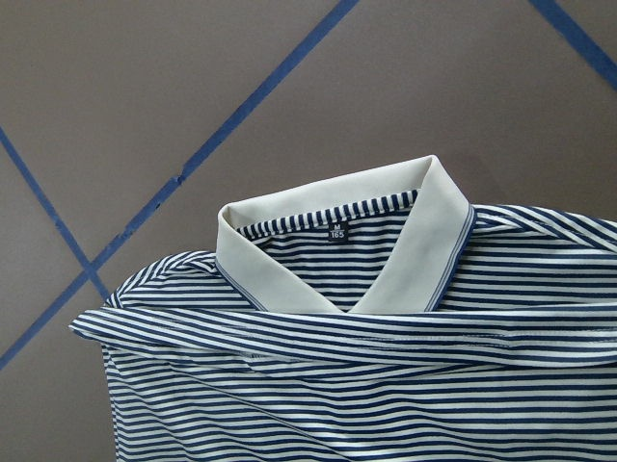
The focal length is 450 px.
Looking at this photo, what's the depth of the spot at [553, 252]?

0.255 meters

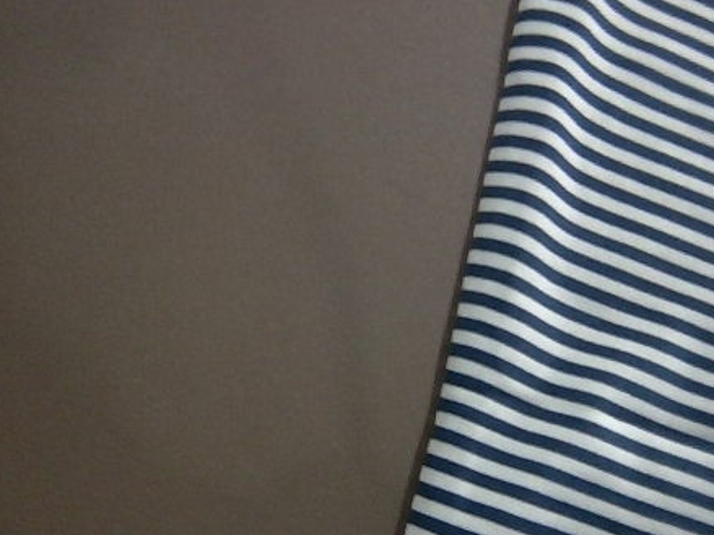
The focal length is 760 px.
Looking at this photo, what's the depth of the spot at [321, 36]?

0.184 meters

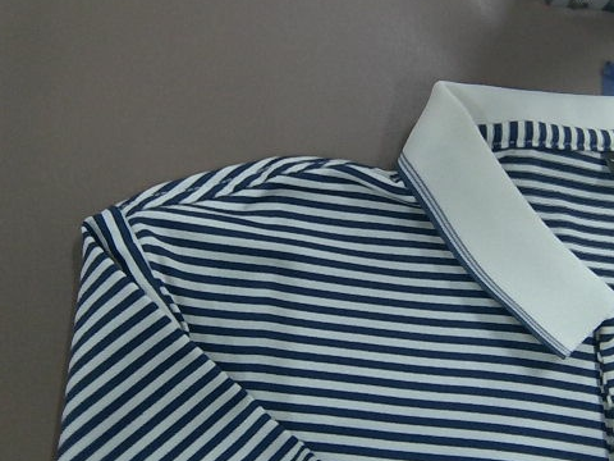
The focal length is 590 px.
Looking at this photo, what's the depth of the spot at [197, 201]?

0.235 meters

